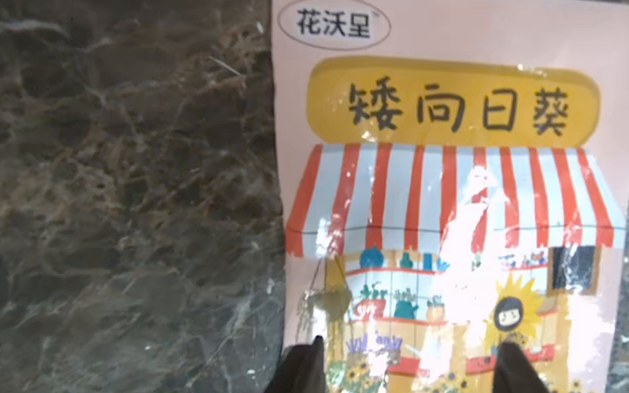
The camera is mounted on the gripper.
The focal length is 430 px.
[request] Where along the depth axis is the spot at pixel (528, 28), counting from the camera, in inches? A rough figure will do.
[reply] 4
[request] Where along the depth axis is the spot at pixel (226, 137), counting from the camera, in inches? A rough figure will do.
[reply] 5
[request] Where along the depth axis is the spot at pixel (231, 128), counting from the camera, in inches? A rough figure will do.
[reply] 5
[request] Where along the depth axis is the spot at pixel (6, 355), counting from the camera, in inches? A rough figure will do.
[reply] 6
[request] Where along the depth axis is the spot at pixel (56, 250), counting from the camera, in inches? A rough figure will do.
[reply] 5
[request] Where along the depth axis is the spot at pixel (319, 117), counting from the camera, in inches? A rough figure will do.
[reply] 5
